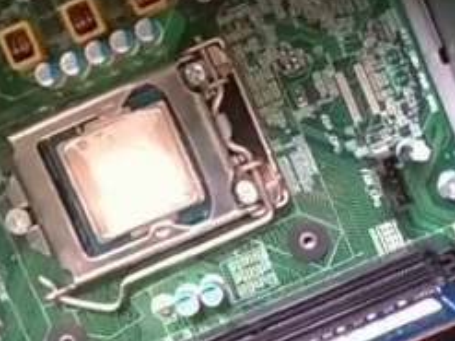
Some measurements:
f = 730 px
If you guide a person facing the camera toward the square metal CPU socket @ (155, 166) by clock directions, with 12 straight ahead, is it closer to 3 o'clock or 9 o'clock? 3 o'clock.
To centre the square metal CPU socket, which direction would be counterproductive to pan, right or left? Right.
